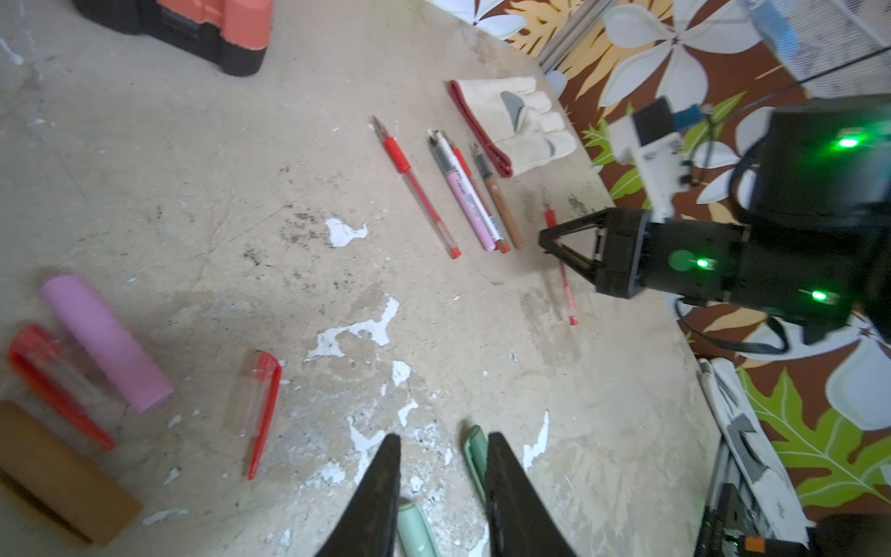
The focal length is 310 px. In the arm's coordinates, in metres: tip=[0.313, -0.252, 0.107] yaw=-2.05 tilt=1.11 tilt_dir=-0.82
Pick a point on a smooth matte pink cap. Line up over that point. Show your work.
Smooth matte pink cap: pixel (106, 338)
Where the gripper would land: (336, 465)
Offset right in the picture ~ -0.102 m
Offset up in the picture ~ 0.038 m
Picture right, in the arm's axes = (cos(yaw), sin(yaw)) = (cos(-2.05), sin(-2.05)) = (-0.461, -0.887)
Picture up, in the arm's axes = (-sin(yaw), cos(yaw)) = (0.887, -0.461)
Move = offset right * picture right + offset up * picture up = -0.102 * (-0.461, -0.887) + 0.038 * (0.887, -0.461) = (0.081, 0.073) m
Target = tip + move = (0.313, -0.252) + (0.081, 0.073) = (0.394, -0.179) m
Length of the move = sqrt(0.081**2 + 0.073**2) = 0.109 m
Already lined up (within 0.02 m)? 0.109 >= 0.02, so no
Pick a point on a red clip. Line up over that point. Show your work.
Red clip: pixel (261, 410)
Where the gripper would land: (336, 465)
Offset right in the picture ~ -0.042 m
Offset up in the picture ~ 0.022 m
Picture right, in the arm's axes = (cos(yaw), sin(yaw)) = (cos(-2.05), sin(-2.05)) = (-0.461, -0.887)
Picture up, in the arm's axes = (-sin(yaw), cos(yaw)) = (0.887, -0.461)
Move = offset right * picture right + offset up * picture up = -0.042 * (-0.461, -0.887) + 0.022 * (0.887, -0.461) = (0.039, 0.027) m
Target = tip + move = (0.313, -0.252) + (0.039, 0.027) = (0.352, -0.225) m
Length of the move = sqrt(0.039**2 + 0.027**2) = 0.047 m
Already lined up (within 0.02 m)? 0.047 >= 0.02, so no
